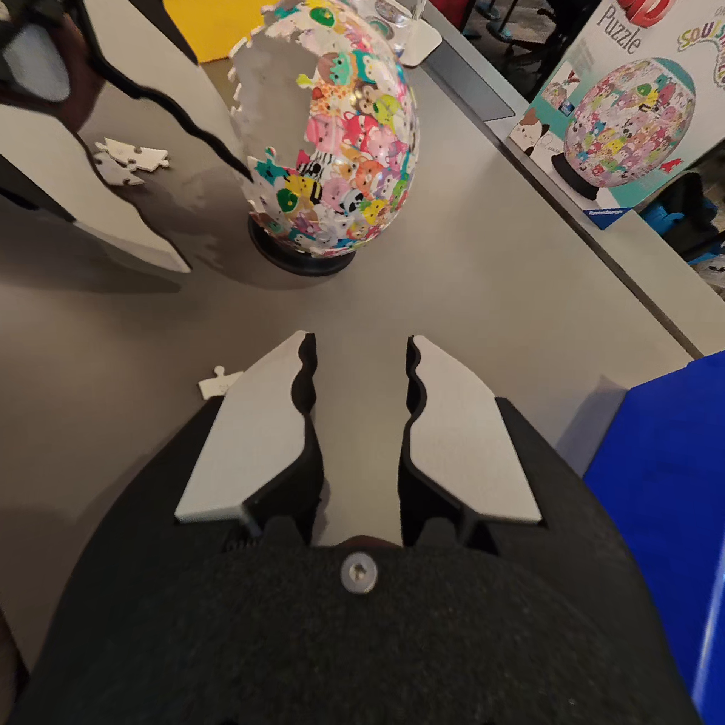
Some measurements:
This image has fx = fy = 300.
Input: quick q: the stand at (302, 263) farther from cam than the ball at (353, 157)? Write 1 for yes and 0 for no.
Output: 1
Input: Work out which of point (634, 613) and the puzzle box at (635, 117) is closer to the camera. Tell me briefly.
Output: The nearer one is point (634, 613).
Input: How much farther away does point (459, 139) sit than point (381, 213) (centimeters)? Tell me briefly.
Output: Close to 21.4 cm.
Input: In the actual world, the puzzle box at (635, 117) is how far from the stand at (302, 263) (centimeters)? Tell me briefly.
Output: It comes to 42.2 cm.
